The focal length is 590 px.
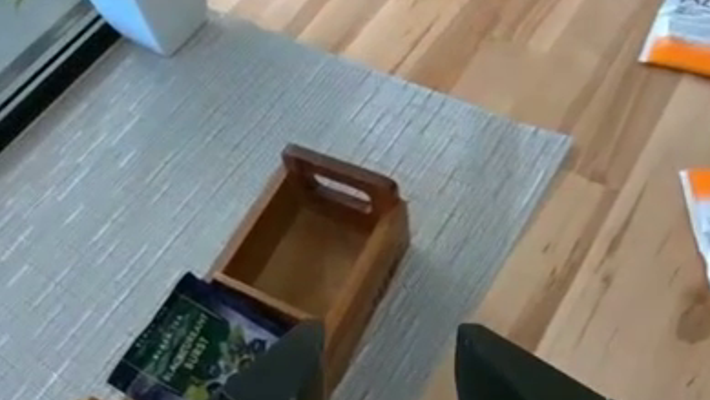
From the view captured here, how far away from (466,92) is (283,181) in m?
0.159

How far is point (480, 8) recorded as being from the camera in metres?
0.472

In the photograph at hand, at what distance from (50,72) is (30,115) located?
3.8 centimetres

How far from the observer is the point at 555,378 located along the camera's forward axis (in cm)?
8.0

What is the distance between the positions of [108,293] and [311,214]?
13.9 cm

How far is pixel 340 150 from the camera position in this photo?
411mm

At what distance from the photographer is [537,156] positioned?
1.275ft

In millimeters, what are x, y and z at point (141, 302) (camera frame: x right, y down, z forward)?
(-134, 64, 365)

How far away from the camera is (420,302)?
0.342 m

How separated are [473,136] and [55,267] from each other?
0.962 ft

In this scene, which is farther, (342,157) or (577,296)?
(342,157)

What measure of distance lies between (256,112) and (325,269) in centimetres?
14.7

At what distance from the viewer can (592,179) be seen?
0.374 meters

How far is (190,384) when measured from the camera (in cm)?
27.7

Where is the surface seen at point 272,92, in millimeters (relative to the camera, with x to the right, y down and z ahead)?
(-62, -80, 450)

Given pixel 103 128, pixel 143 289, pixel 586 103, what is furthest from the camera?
pixel 103 128

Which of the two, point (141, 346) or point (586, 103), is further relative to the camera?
point (586, 103)

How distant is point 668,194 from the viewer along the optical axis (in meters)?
0.362

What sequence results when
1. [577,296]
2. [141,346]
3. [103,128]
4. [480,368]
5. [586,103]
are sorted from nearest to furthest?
1. [480,368]
2. [141,346]
3. [577,296]
4. [586,103]
5. [103,128]

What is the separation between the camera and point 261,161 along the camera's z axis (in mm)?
415

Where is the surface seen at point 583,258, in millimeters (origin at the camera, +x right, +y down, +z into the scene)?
(133, 34, 345)

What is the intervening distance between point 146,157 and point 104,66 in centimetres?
11.2

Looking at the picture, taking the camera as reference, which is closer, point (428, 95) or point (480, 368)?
point (480, 368)
